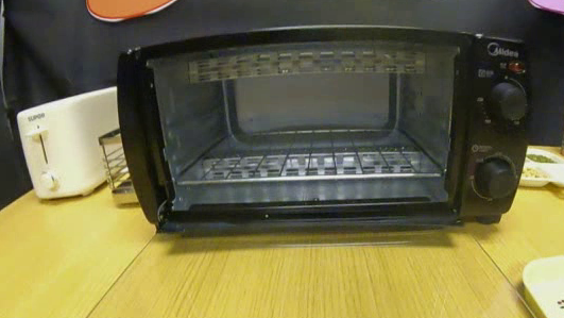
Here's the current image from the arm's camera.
- what is distance of the white square plate at [561, 297] to the camera
- 6.0 inches.
- quick check: point [427, 247] or the white toaster at [67, 143] closer to cam?
- Point [427, 247].
- When you look at this picture and think about how far things are from the camera, which would you say is nearer, the compartment tray at [550, 166] or point [530, 98]?
- Point [530, 98].
- Which is closest to the camera between the black electric oven at [497, 132] and point [275, 213]?
- The black electric oven at [497, 132].
